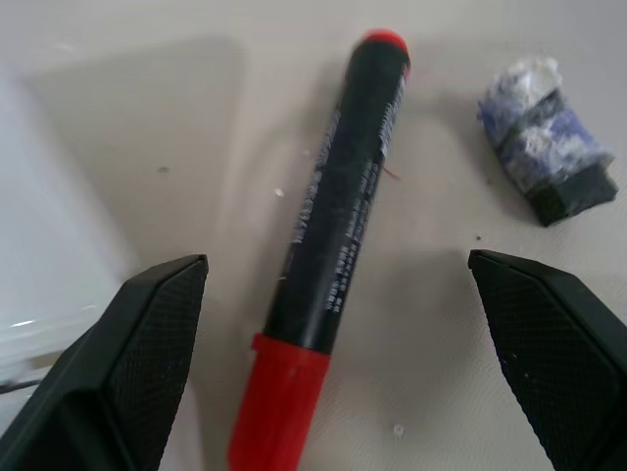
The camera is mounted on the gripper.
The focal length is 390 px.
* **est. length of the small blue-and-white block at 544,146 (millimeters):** 42
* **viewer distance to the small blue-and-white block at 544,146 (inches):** 3.8
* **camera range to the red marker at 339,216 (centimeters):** 9.6
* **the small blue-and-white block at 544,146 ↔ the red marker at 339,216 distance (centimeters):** 5.6
